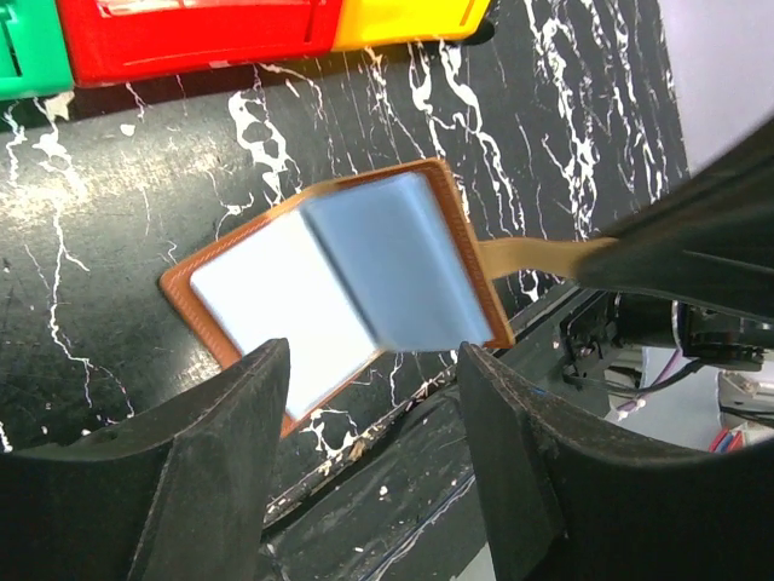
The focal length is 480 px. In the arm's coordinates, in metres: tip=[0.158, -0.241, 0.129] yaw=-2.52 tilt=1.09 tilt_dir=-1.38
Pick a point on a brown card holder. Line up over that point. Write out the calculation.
Brown card holder: pixel (175, 281)
Where the gripper would land: (230, 340)
Error right in the image ≈ -0.029 m
Error up in the image ≈ 0.028 m
Image right, in the arm's axes = (cos(yaw), sin(yaw)) = (cos(-2.52), sin(-2.52)) = (-0.813, -0.582)
Image up, in the arm's axes = (-sin(yaw), cos(yaw)) = (0.582, -0.813)
Move = error right * image right + error up * image up = -0.029 * (-0.813, -0.582) + 0.028 * (0.582, -0.813) = (0.040, -0.006) m
Target = tip + move = (0.158, -0.241) + (0.040, -0.006) = (0.198, -0.247) m
Length of the move = sqrt(0.040^2 + (-0.006)^2) = 0.040 m
Lined up to begin with (within 0.02 m)? 0.040 >= 0.02, so no
